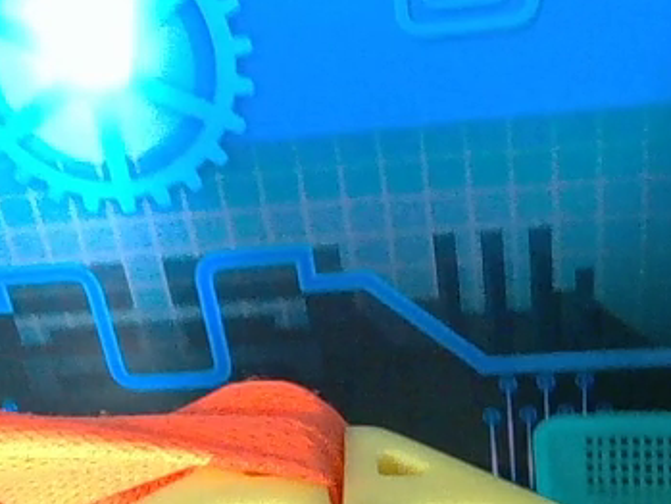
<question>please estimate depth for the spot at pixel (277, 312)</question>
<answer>Somewhere near 74.7 cm.</answer>
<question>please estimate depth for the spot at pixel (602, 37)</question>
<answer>Somewhere near 59.1 cm.</answer>
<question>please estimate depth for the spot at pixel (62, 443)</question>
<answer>Somewhere near 9.2 cm.</answer>
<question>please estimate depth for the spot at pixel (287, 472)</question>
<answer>Somewhere near 8.0 cm.</answer>
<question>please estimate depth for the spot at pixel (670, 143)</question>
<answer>Somewhere near 62.5 cm.</answer>
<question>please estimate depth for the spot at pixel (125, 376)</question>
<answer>Somewhere near 80.1 cm.</answer>
